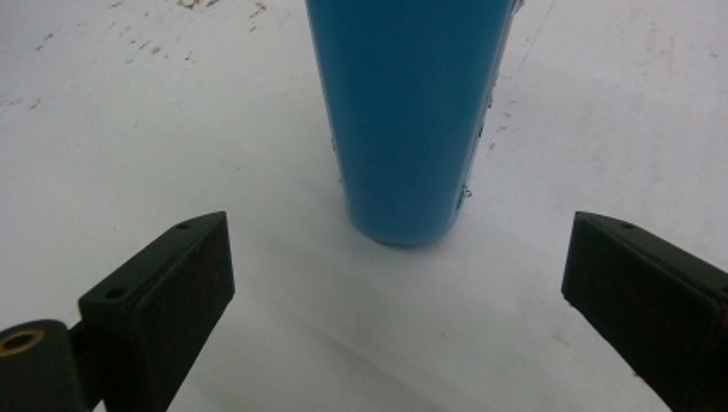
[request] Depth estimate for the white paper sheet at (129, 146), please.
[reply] About 18.1 cm.
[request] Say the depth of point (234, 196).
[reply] 16.3 cm, roughly.
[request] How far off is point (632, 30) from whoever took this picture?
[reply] It's roughly 19.9 cm from the lens.
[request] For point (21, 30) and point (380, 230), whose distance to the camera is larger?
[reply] Point (21, 30) is further away.
